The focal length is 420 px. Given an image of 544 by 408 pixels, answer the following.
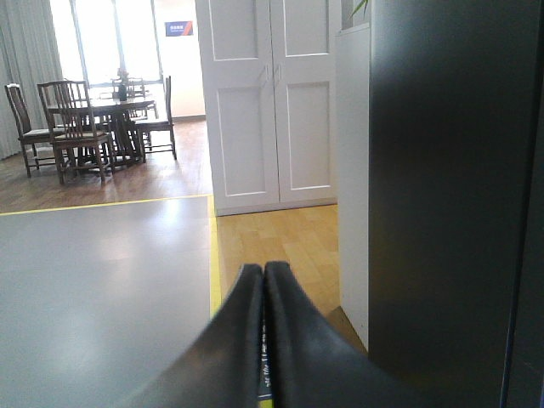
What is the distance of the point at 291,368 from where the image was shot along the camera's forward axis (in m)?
0.067

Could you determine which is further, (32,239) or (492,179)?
(32,239)

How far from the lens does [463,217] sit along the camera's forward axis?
734 mm

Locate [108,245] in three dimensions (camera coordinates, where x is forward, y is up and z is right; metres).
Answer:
(2.413, -0.309, -0.881)

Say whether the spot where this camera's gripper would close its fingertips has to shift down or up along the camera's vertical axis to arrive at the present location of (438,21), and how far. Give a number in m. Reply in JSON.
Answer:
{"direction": "up", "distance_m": 0.331}

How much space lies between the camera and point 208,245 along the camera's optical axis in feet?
7.506

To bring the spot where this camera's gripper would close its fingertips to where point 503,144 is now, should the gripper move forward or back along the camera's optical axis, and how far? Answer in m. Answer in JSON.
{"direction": "forward", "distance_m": 0.494}

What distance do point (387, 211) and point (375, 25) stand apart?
44.6cm

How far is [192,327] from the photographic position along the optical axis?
5.383ft

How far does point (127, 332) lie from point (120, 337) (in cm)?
3.3

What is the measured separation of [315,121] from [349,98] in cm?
127.1

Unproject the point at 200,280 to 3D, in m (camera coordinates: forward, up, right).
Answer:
(1.955, -0.415, -0.286)

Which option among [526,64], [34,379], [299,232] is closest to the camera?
[526,64]

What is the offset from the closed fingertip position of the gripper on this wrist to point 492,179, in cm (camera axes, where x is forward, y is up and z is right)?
(52.6, 4.9, 35.7)

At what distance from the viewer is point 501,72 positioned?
599mm

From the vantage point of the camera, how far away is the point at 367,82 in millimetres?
1178

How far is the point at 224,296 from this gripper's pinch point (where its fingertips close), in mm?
1748

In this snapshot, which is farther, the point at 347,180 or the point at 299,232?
the point at 299,232

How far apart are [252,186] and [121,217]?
36.19 inches

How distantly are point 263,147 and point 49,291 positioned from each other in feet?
4.607

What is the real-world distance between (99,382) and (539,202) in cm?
139.5

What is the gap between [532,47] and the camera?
1.754ft

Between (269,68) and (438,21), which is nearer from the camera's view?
(438,21)

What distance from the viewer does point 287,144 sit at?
261.7cm

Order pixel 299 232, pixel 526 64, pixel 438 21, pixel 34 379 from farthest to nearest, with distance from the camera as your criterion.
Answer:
1. pixel 299 232
2. pixel 34 379
3. pixel 438 21
4. pixel 526 64

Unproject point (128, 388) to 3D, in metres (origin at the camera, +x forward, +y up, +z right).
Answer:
(1.376, -0.644, -0.432)

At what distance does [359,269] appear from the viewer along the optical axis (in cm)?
142.5
